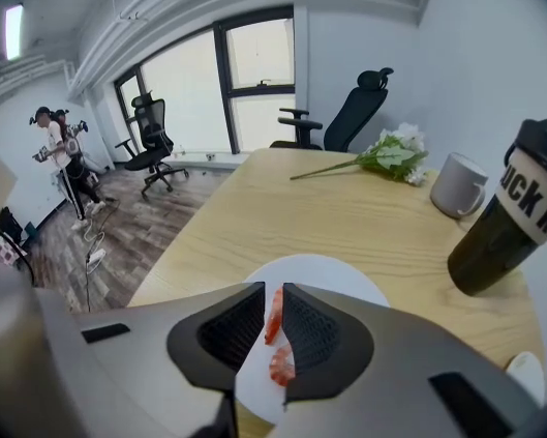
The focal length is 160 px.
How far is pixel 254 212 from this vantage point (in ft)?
0.799

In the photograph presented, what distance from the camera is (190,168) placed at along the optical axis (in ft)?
7.148

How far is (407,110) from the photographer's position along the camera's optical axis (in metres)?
0.944

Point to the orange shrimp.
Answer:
(273, 324)

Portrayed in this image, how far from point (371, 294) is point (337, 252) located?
0.063 metres

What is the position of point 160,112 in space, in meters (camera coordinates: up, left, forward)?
(1.257, 1.362, 1.401)

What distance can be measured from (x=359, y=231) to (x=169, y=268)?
260 mm

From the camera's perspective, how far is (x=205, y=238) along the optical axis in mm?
216

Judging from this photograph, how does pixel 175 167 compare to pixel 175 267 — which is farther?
pixel 175 167

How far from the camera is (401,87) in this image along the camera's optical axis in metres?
0.842

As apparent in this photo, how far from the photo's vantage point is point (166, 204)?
1.627m

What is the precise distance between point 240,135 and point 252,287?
2296mm

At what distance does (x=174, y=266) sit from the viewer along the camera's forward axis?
18.5cm

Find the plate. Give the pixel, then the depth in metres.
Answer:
(326, 273), 0.151 metres

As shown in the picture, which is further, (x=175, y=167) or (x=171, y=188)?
(x=175, y=167)

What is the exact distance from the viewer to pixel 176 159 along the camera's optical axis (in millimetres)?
2208

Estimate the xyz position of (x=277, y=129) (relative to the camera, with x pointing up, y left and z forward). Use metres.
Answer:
(1.114, -0.049, 1.787)

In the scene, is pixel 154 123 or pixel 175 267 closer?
pixel 175 267

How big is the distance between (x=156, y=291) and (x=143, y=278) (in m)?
1.329
